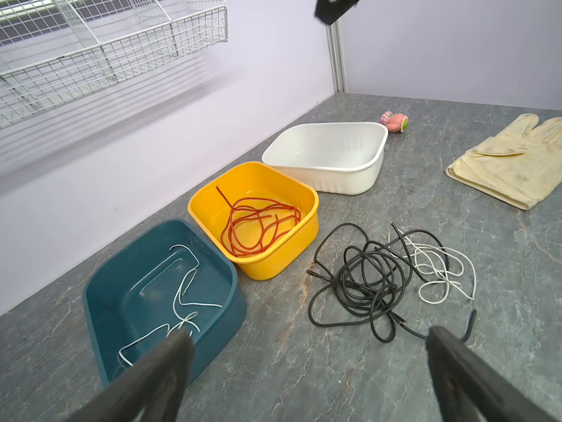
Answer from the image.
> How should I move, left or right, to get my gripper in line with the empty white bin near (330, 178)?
right
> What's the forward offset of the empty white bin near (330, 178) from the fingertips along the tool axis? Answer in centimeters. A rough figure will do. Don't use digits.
thirty-four centimetres
